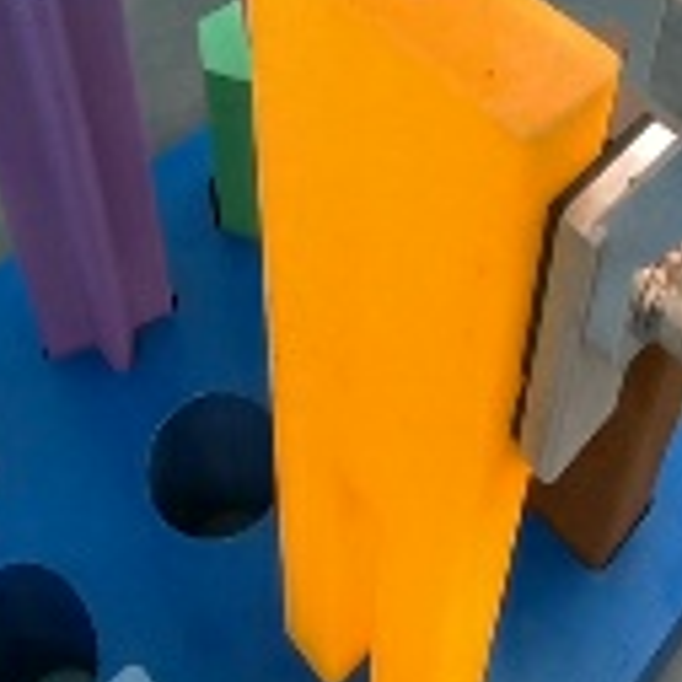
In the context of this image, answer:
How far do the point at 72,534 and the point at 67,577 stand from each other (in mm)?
11

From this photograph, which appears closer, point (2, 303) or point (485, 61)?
point (485, 61)

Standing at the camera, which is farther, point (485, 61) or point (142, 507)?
point (142, 507)

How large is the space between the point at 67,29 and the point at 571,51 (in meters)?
0.16

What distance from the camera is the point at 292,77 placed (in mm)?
132

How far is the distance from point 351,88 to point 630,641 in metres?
0.16

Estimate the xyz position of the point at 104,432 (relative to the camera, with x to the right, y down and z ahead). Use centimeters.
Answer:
(-7.4, 2.2, 26.7)

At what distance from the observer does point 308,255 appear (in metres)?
0.15

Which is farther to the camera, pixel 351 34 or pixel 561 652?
pixel 561 652

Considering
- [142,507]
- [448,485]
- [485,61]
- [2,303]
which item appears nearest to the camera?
[485,61]

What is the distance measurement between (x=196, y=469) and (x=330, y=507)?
0.397 ft

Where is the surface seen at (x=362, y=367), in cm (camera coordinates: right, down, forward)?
(0.4, 0.4, 14.6)

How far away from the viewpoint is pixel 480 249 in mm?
113

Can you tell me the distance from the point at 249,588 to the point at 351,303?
11.5 centimetres

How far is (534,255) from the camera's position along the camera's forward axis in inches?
4.45

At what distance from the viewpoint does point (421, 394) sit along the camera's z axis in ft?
0.44

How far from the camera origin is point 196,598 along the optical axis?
9.27 inches

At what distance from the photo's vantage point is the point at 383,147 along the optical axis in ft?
0.40

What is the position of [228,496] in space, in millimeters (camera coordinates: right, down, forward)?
(-41, 43, 304)

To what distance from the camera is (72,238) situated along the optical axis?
0.26 meters

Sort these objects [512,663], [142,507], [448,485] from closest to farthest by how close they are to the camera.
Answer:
[448,485]
[512,663]
[142,507]

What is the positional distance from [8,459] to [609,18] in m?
0.38

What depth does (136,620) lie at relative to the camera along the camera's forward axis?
232 millimetres
